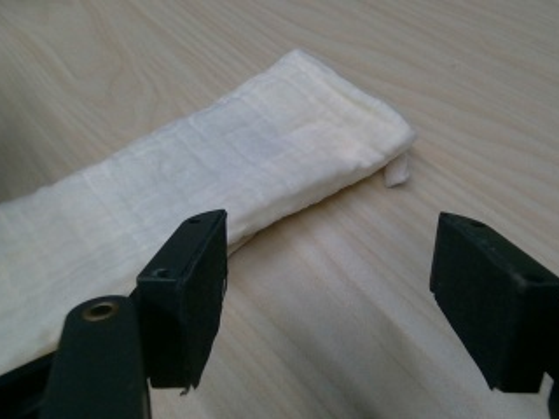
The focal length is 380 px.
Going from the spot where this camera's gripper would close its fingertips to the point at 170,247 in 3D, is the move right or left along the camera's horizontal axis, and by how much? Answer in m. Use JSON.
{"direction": "left", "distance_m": 0.035}

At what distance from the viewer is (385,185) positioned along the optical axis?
160 mm

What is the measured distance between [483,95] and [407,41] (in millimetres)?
57

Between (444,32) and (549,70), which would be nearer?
(549,70)

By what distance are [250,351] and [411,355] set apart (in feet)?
0.171

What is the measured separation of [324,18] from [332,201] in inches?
5.51

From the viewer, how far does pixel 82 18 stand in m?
0.250

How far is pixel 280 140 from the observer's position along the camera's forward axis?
17.2cm

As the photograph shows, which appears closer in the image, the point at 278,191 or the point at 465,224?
the point at 465,224

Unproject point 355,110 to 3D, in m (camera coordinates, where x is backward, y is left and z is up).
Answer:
(-0.172, -0.035, 0.045)

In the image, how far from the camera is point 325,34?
0.225 metres

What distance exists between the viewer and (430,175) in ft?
0.529

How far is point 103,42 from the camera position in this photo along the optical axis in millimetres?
233

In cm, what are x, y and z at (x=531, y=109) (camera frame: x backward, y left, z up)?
(-18.0, -12.4, 4.9)

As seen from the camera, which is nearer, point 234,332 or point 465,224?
point 465,224

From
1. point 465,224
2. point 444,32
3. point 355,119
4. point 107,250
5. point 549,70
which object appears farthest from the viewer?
point 444,32

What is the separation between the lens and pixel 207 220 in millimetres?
91

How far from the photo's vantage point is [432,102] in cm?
18.7

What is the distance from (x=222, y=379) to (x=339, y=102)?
126mm

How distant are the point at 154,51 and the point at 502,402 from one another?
235 mm

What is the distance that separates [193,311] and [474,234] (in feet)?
0.200

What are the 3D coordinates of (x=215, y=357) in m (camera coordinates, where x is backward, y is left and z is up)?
(-0.125, 0.021, -0.048)

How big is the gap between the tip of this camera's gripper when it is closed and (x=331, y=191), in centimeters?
4.9

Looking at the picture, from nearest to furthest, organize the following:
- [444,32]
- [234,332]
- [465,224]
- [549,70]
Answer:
[465,224] < [234,332] < [549,70] < [444,32]

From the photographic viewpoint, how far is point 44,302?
0.139m

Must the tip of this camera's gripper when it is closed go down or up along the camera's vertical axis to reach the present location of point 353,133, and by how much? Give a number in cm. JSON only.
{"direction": "up", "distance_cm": 4.0}

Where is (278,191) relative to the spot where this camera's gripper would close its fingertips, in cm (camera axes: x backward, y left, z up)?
(-4.2, 1.3, 1.4)
